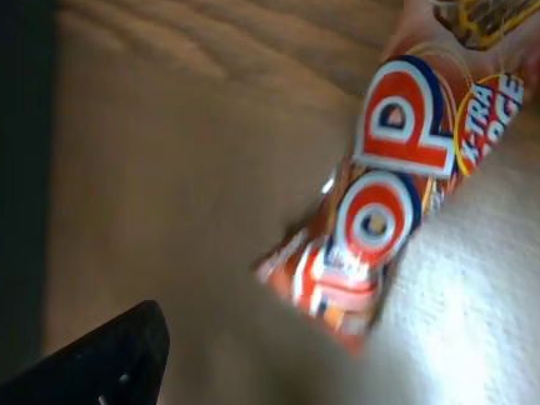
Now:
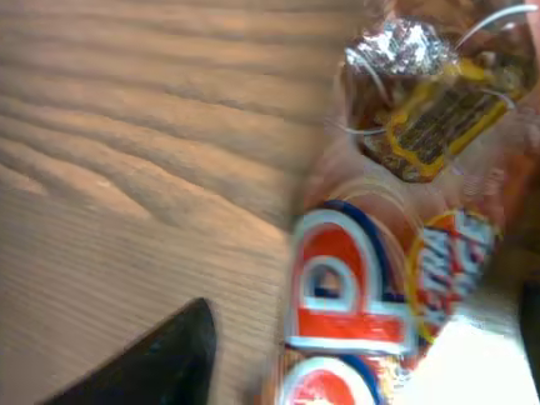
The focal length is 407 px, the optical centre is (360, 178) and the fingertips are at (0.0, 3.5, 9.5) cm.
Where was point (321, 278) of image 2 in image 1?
[389, 112]
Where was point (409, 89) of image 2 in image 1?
out of view
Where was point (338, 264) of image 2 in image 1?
[404, 103]
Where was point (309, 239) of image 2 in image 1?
[385, 82]
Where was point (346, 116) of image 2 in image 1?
out of view
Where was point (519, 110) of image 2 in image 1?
out of view
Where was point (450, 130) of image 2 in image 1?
[509, 10]
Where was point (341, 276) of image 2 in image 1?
[405, 113]
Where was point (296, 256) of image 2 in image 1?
[370, 97]
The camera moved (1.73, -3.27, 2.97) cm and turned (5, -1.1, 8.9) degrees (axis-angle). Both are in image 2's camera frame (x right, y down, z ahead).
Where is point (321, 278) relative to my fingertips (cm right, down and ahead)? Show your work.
Same point in image 1: (389, 112)
Lens distortion: small
With the camera's turn undone = (389, 112) rotated by (-5, 1.1, -8.9) degrees = (389, 144)
Disparity in y = 144 - 278 = -134 px
Pixels from centre = 144 - 178 = -34 px
Depth = (focal length × move down - pixels from centre × move ahead) / disparity = (407 × (-3.27) - (-34) × 2.97) / (-134) = (-1330.89 - (-100.98)) / (-134) = -1229.91 / (-134) = 9.2 cm
Right of the camera = (x - centre x) × depth / focal length = (321 - 360) × 9.2 / 407 = -0.9 cm
Down from the camera = (y - centre y) × depth / focal length = (278 - 178) × 9.2 / 407 = 2.3 cm
Offset = (right, down, depth) - fingertips = (-0.9, 2.3, 9.2) - (0.0, 3.5, 9.5) = (-0.9, -1.2, -0.3) cm
Between the fingers? maybe
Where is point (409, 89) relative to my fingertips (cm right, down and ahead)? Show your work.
Same point in image 1: out of view, so can't triangulate
Depth by eye ≈ 8.3 cm
Right of the camera = (x - centre x) × depth / focal length = (409 - 360) × 8.3 / 407 = 1.0 cm
Down from the camera = (y - centre y) × depth / focal length = (89 - 178) × 8.3 / 407 = -1.8 cm
Offset = (right, down, depth) - fingertips = (1.0, -1.8, 8.3) - (0.0, 3.5, 9.5) = (1.0, -5.3, -1.2) cm
Between the fingers? no
